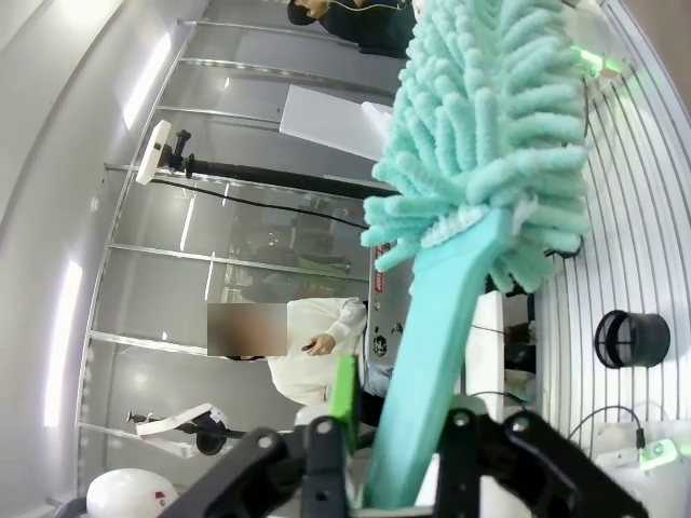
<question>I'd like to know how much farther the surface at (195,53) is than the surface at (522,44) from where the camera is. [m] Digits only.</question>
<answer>2.81</answer>
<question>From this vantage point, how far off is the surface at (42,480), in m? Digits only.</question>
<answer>1.68</answer>
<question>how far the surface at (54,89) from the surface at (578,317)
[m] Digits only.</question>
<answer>2.30</answer>
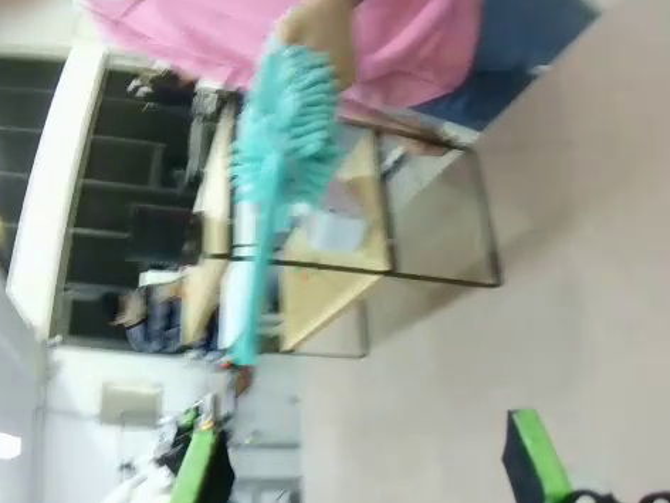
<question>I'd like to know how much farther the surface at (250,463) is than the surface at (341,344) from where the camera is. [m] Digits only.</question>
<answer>2.06</answer>
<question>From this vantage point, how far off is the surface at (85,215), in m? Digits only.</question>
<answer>5.79</answer>
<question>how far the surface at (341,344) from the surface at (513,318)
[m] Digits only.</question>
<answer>0.51</answer>
